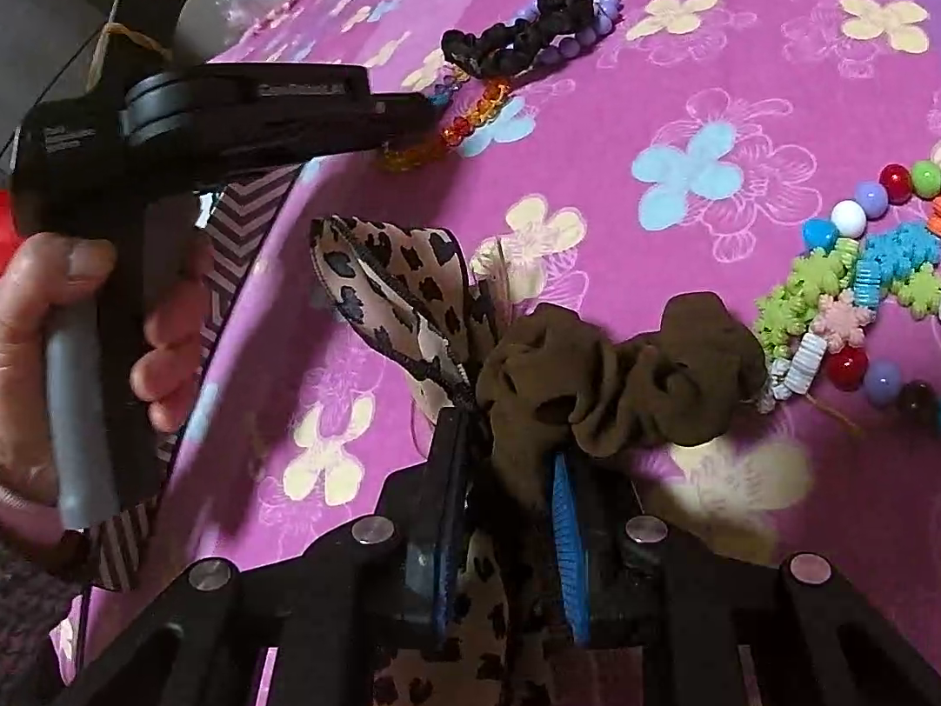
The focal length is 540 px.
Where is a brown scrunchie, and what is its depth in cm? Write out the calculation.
Pixel: (552, 382)
Edges: (490, 426), (744, 325)
Apparent size = sqrt((744 - 490)^2 + (426 - 325)^2) = 273 px
Real size ≈ 5.5 cm
Depth = focal length * real size / apparent size = 540 * 5.5 / 273 = 10.9 cm
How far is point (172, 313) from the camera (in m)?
0.154
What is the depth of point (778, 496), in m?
0.095
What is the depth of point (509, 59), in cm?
21.5
